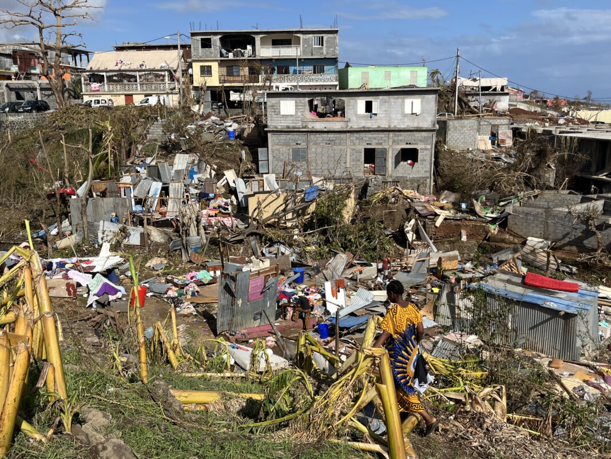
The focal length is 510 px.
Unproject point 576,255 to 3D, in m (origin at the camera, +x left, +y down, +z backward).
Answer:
(-8.69, 0.83, -16.36)

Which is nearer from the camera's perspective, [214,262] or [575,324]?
[575,324]

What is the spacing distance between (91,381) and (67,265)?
32.1 feet

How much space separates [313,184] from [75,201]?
8124 mm

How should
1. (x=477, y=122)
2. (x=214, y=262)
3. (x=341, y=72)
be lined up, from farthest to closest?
(x=341, y=72)
(x=477, y=122)
(x=214, y=262)

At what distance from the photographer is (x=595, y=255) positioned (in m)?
15.5

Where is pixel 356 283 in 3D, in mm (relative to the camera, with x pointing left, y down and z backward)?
(-1430, 1502, -14242)

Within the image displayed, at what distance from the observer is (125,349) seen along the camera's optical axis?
6.50 meters

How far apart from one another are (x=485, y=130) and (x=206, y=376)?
84.0 ft

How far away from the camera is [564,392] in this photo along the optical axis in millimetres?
6781

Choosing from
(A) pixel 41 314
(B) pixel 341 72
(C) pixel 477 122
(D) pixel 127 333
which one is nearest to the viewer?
(A) pixel 41 314

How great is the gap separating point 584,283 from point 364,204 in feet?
28.4

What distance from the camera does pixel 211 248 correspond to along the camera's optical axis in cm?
1546

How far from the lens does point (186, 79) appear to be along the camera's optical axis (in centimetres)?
3553

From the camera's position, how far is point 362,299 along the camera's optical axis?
12.7 meters

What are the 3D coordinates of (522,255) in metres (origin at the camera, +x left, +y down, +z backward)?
(-6.68, 0.79, -15.73)

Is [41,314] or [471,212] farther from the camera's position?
[471,212]

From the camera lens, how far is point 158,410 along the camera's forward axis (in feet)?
13.5

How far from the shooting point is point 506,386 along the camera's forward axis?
607cm

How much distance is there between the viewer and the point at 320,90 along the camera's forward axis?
2189 cm

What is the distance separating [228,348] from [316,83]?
113 feet

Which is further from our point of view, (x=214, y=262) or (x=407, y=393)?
(x=214, y=262)

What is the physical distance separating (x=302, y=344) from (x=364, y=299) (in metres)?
7.44
